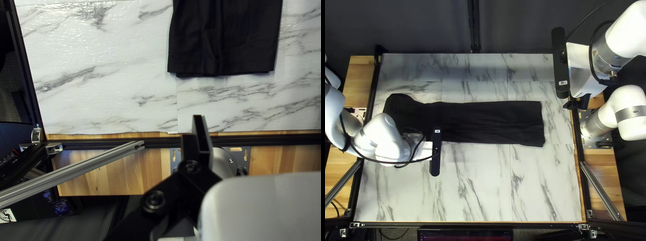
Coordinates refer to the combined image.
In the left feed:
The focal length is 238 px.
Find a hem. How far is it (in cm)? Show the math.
Position in the image: (221, 71)
Endpoints: (167, 70), (273, 69)
Span in the image = √((273 − 167)² + (70 − 69)²) = 106 px
Real span ≈ 21.0 cm
Depth = focal length × real span ÷ span in the image = 238 × 21.0 ÷ 106 = 47.2 cm
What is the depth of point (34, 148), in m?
0.522
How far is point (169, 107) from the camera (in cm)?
52.2
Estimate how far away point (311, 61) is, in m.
0.480
